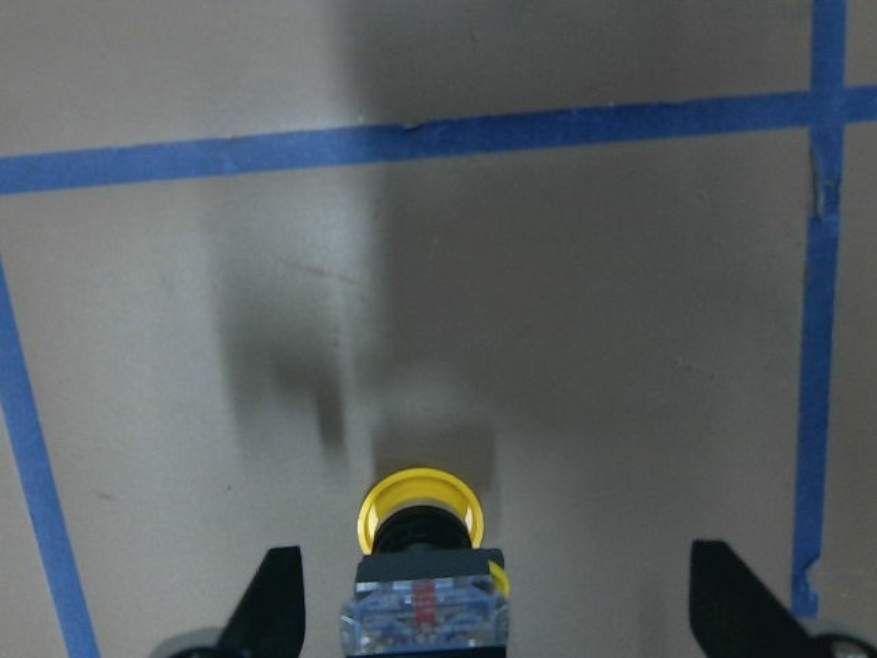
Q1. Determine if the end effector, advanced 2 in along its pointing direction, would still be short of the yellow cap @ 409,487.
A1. no

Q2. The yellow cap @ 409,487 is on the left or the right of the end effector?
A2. left

